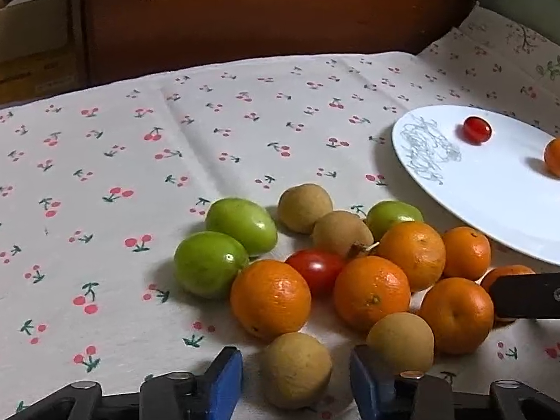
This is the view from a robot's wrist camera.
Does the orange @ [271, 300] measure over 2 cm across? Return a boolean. true
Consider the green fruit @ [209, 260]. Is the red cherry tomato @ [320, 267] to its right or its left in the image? right
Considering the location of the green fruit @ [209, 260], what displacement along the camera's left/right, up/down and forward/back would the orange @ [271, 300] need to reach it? left by 2.7 cm / up by 1.5 cm / forward by 1.6 cm
